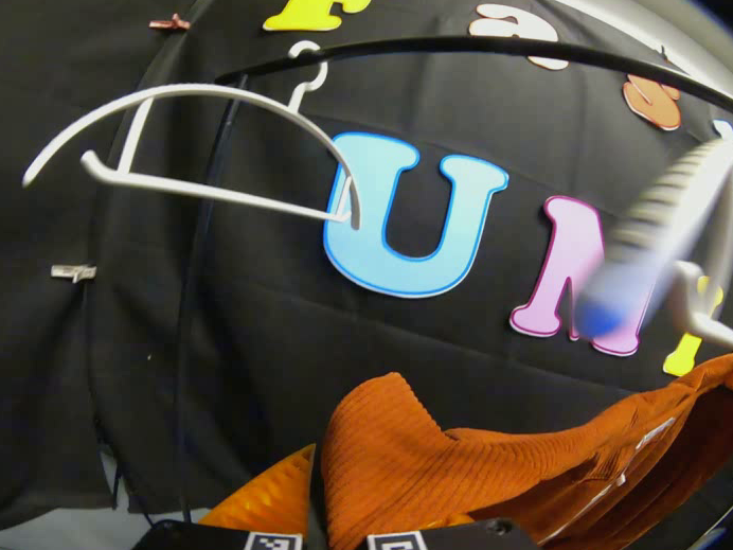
> What depth does the camera see the spot at x=248, y=158 at?
61.0 cm
> Please tell me the depth of the spot at x=407, y=521 as seen from the camera.
7.7 cm
> what is distance of the spot at x=428, y=323 to the camera
61.4 cm
